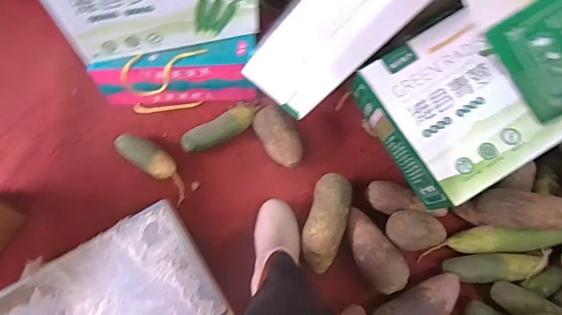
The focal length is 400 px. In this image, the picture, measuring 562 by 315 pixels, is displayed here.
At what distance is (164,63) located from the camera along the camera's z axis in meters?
0.804

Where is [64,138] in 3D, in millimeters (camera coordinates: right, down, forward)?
(-475, -42, 871)

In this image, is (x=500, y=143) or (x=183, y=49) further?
(x=183, y=49)

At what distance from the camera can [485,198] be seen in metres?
0.758

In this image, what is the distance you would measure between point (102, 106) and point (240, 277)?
1.621 ft

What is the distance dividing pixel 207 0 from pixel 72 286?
0.557 metres

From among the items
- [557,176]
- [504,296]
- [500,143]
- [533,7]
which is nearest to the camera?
[533,7]

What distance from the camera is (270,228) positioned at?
2.458 feet

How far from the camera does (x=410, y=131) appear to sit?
2.126 ft

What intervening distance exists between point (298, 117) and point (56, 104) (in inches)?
22.28

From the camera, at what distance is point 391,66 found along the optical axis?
681 mm

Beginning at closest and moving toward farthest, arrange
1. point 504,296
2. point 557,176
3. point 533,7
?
point 533,7
point 504,296
point 557,176

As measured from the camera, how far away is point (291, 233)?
2.522 ft

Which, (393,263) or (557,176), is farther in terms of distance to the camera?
(557,176)

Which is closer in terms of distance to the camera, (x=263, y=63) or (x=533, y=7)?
(x=533, y=7)

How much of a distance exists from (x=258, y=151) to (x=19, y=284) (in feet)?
1.597

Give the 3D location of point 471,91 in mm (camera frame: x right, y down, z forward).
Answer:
(321, -111, 668)

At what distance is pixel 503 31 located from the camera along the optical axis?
0.372 metres

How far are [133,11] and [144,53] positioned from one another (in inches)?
4.19

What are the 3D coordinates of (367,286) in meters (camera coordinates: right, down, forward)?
(0.169, 0.254, 0.777)

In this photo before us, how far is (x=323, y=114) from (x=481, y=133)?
0.351m

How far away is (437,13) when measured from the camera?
2.149 ft

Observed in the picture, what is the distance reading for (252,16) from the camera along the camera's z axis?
0.800 m
